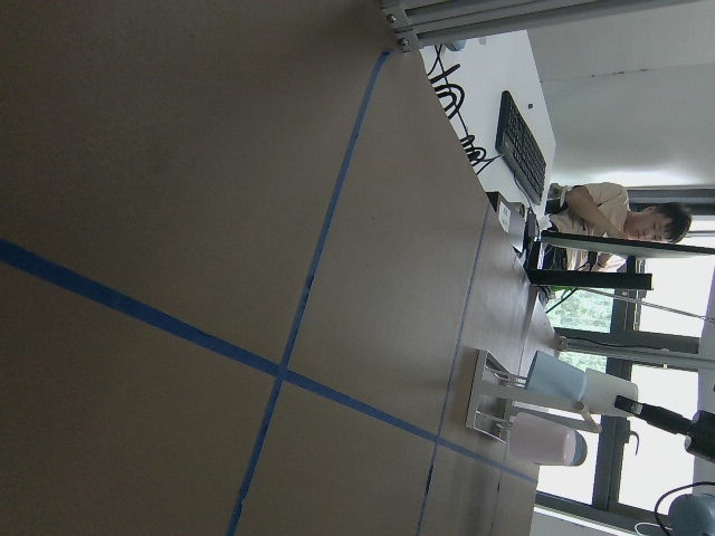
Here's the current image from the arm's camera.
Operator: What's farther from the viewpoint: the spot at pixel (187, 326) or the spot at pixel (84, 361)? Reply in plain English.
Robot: That would be the spot at pixel (187, 326).
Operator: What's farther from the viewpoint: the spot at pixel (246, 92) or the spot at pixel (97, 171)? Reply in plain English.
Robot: That would be the spot at pixel (246, 92).
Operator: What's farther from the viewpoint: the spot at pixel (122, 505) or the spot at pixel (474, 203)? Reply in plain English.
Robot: That would be the spot at pixel (474, 203).
